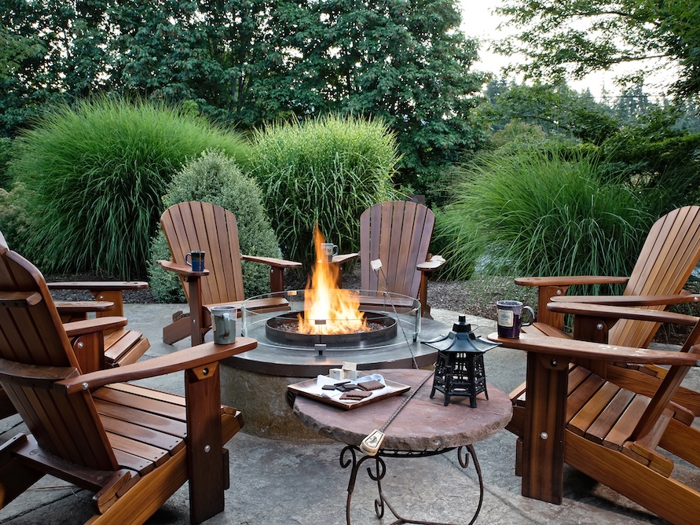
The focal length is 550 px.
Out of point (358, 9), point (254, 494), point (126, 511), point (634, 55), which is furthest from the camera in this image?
point (358, 9)

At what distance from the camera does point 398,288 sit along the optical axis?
3973 millimetres

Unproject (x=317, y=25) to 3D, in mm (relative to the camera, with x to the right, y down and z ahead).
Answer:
(-874, -6437, 14939)

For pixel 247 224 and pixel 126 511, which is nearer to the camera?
pixel 126 511

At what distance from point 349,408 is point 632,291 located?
6.44ft

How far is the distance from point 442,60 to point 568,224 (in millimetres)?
11325

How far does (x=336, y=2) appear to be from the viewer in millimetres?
14473

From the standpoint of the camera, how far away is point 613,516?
180 cm

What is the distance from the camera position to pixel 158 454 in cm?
163

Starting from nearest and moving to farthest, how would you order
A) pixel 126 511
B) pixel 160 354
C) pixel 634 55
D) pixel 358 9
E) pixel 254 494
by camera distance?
pixel 126 511 < pixel 254 494 < pixel 160 354 < pixel 634 55 < pixel 358 9

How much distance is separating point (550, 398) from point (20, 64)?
600 inches

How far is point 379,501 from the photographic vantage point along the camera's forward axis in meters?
1.89

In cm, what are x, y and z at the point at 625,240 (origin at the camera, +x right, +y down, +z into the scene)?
(202, -16, 401)

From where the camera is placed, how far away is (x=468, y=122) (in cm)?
1388

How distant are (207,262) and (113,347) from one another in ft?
4.23

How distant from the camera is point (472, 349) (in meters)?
1.68

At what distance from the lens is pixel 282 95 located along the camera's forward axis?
14604 millimetres

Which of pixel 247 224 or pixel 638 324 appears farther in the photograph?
pixel 247 224

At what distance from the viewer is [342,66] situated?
48.7 ft

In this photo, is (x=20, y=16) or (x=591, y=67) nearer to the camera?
(x=591, y=67)

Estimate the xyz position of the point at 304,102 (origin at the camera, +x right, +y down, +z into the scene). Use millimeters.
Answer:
(-1206, -4235, 14567)

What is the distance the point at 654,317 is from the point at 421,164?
12.0m

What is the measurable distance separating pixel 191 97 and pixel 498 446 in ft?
45.0
